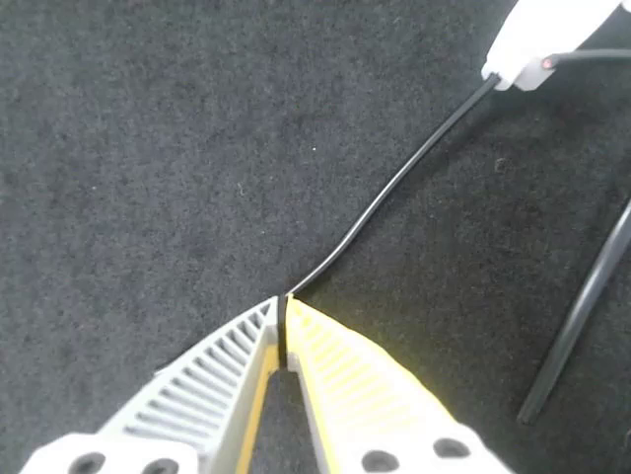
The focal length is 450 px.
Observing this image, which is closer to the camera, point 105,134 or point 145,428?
point 145,428

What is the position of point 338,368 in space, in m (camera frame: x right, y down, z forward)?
(0.007, 0.029, 0.095)

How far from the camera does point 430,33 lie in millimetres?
144

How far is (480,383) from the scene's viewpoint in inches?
5.25

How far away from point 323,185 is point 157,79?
0.207 ft

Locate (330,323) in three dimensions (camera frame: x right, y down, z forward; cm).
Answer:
(0.6, 2.2, 11.0)

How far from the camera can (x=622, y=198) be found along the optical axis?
0.14m

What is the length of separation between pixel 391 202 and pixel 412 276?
0.02 m

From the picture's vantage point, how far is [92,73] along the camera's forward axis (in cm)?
14.4

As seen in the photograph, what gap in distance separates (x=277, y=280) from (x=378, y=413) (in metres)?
0.06

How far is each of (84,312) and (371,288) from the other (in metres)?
0.09

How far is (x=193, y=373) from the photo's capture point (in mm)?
92

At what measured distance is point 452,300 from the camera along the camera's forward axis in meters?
0.14

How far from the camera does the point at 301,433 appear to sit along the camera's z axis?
132 millimetres

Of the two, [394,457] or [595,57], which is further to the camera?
[595,57]

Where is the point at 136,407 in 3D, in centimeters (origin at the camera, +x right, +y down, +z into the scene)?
(-3.1, 3.2, 8.3)

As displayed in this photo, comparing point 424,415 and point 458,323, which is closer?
point 424,415

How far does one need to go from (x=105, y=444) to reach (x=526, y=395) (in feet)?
0.38

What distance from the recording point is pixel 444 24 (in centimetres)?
14.4

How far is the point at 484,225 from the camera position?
0.14m
